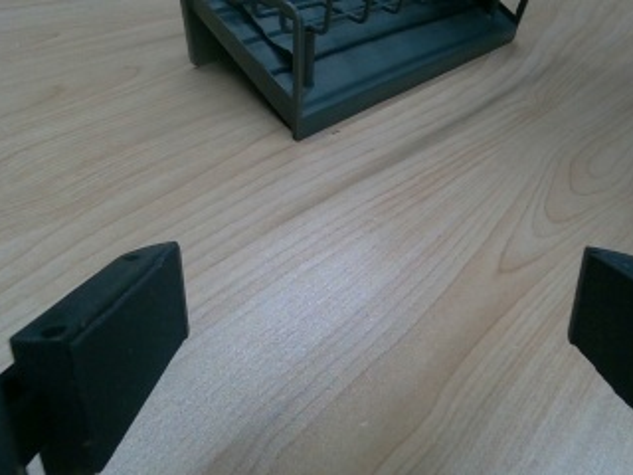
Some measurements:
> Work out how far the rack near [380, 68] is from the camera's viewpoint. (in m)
0.244 metres
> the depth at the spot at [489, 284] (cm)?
16.4 centimetres
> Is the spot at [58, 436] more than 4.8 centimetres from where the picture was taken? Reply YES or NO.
YES
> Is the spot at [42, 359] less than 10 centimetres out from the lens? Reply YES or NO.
YES
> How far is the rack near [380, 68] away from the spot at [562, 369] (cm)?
18.1 centimetres
